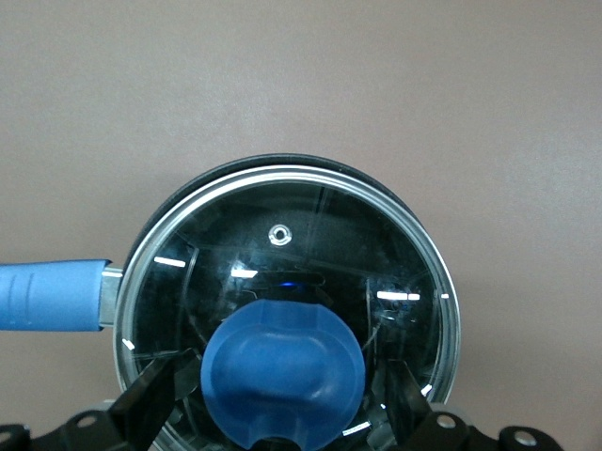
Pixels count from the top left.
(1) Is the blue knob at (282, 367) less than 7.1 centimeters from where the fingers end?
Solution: yes
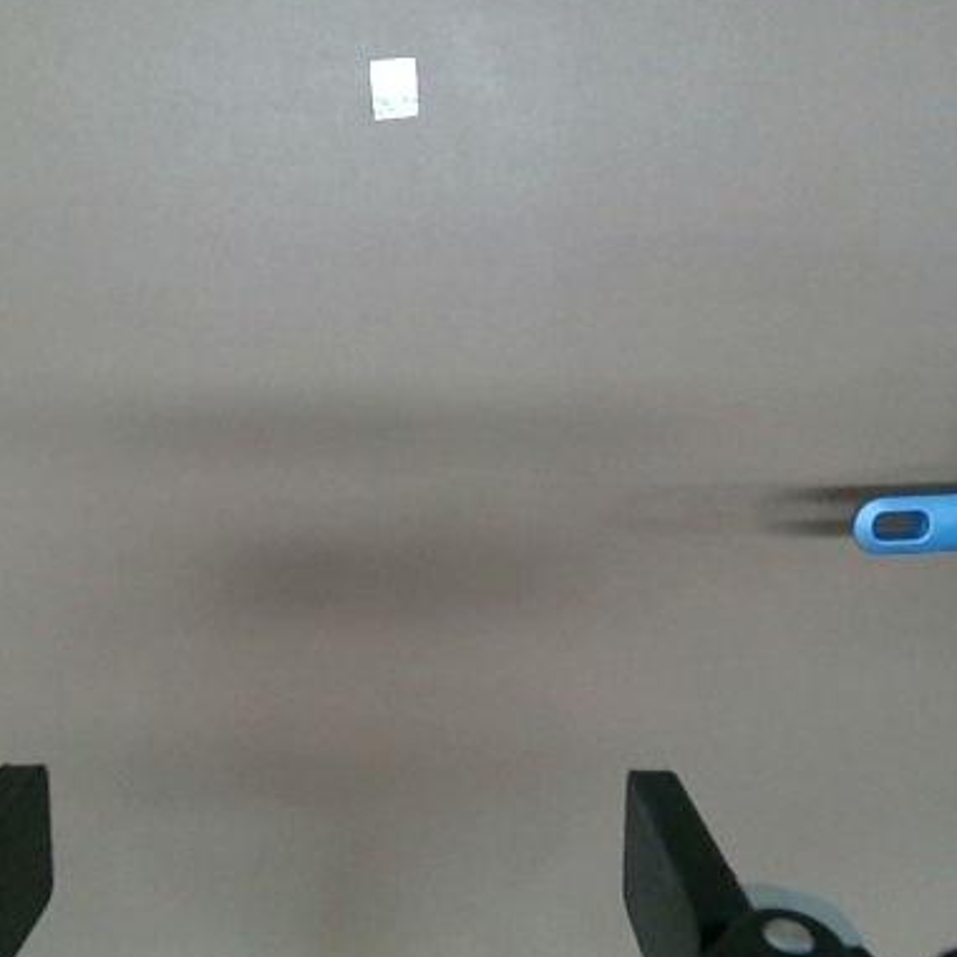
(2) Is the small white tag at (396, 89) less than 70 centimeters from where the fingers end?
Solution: yes
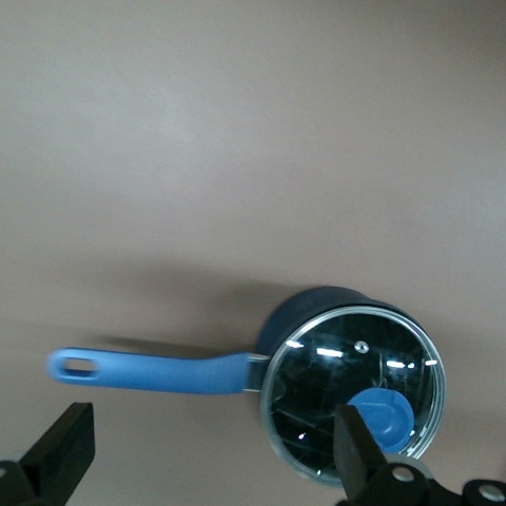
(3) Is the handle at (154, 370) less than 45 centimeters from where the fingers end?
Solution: yes
